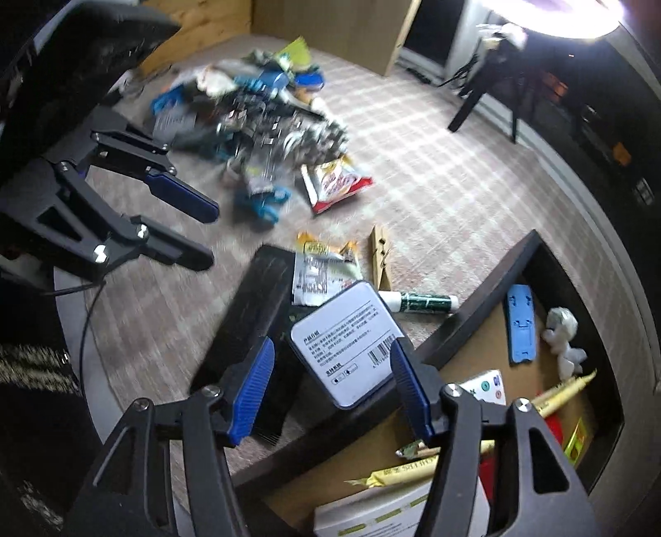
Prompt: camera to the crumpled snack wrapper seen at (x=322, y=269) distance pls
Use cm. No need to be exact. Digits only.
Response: 20

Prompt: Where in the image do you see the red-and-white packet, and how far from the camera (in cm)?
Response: (x=335, y=182), 24 cm

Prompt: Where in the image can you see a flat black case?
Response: (x=256, y=314)

